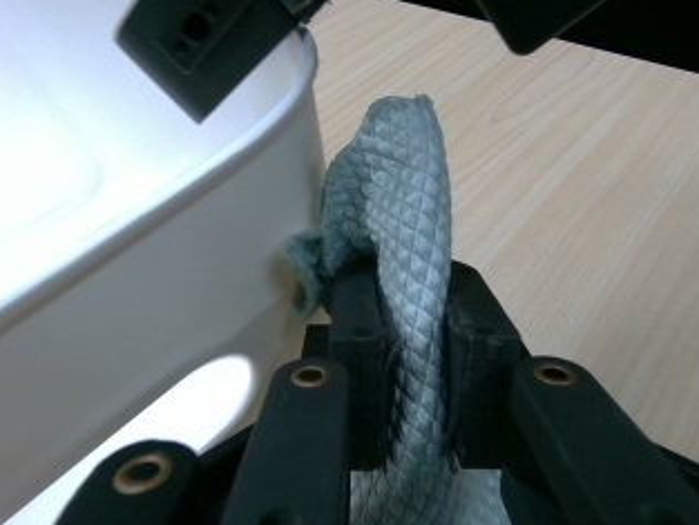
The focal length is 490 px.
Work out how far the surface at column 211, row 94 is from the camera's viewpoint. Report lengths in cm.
9.7 cm.
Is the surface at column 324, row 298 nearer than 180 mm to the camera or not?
Yes.
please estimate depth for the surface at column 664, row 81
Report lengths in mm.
329 mm.
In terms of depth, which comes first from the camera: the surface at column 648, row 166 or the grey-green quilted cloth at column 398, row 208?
The grey-green quilted cloth at column 398, row 208.
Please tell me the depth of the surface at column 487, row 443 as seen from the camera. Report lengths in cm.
7.9 cm.
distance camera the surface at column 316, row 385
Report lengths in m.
0.068 m.
